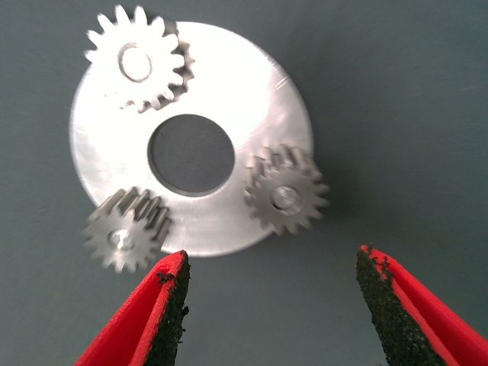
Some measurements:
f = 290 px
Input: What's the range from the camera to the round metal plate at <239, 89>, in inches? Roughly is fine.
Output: Approximately 6 in.
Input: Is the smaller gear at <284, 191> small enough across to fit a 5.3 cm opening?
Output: Yes.
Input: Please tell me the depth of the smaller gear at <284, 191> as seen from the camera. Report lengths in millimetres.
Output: Approximately 144 mm.
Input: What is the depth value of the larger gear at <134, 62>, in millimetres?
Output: Approximately 124 mm.
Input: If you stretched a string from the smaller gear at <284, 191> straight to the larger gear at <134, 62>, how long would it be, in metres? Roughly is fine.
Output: Approximately 0.09 m.
